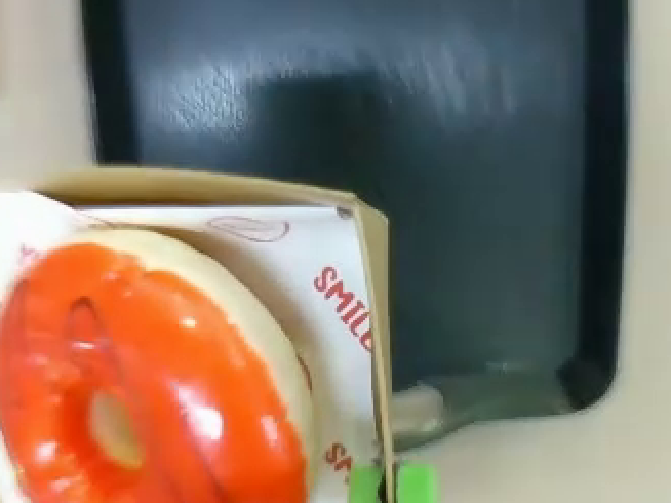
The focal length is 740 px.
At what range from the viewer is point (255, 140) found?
1.327ft

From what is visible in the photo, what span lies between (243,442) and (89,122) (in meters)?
0.325

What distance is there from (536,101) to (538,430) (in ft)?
0.676

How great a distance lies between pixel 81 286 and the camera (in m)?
0.140

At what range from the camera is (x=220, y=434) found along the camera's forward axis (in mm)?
134

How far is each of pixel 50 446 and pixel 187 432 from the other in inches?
1.52

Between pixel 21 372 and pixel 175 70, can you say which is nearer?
pixel 21 372

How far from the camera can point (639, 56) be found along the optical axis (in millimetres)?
386

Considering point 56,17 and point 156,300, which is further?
point 56,17

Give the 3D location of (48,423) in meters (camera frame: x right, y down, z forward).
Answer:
(-0.062, 0.036, 0.149)

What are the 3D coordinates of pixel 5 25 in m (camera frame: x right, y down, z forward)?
(-0.195, -0.135, 0.399)

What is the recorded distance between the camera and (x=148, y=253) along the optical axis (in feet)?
0.466

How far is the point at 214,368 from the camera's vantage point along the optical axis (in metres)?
0.133

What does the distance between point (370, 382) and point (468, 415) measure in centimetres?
29.3

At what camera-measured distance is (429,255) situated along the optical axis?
418mm

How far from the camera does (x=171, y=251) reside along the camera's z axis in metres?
0.143

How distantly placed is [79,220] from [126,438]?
47 millimetres

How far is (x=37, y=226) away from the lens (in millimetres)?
153

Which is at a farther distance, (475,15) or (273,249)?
(475,15)

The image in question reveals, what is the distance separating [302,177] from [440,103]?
0.085 m

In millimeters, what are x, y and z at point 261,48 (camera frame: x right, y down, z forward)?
(-40, -110, 391)
